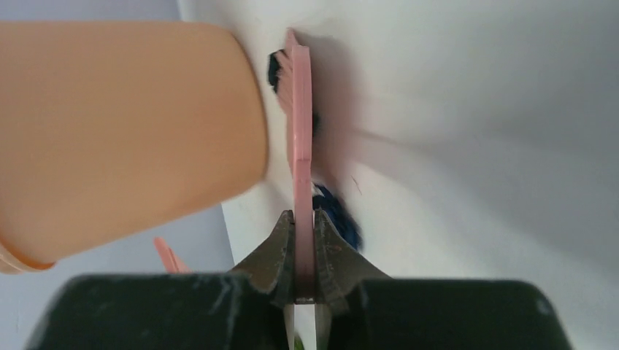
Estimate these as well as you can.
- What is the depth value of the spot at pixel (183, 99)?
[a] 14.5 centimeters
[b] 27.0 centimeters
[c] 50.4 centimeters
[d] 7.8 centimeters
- [b]
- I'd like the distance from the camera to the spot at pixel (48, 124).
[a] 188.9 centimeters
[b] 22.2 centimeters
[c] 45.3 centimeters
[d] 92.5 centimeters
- [b]
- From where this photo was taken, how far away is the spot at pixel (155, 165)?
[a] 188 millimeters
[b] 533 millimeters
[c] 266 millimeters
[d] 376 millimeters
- [c]
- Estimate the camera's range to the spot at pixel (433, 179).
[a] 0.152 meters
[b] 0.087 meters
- [a]
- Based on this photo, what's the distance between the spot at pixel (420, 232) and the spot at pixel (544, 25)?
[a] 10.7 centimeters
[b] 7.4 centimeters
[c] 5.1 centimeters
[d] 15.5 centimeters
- [a]
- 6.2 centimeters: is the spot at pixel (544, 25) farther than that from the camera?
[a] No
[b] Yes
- [b]
